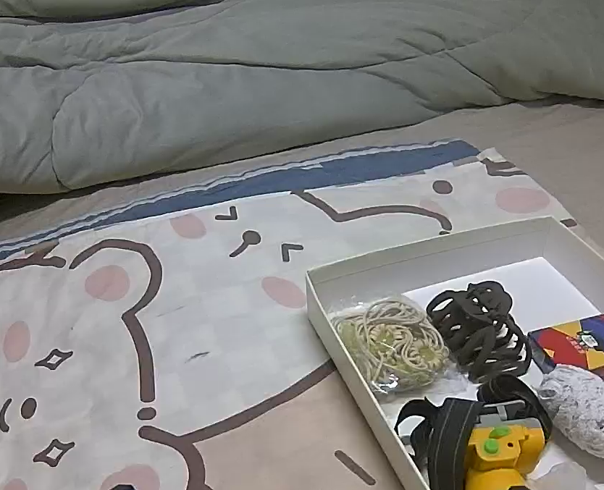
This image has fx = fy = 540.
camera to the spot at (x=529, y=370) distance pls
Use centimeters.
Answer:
I'd say 40.8 centimeters.
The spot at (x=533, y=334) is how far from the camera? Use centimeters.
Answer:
Roughly 41.7 centimeters from the viewpoint.
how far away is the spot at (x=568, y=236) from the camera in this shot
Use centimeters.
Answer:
Approximately 49.5 centimeters.
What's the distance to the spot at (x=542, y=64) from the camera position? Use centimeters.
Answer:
88.3 centimeters, roughly.
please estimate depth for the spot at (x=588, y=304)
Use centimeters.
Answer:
Its depth is about 47.6 centimeters.
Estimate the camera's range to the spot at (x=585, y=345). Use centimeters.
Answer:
39.9 centimeters.
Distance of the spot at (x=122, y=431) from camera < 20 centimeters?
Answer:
No
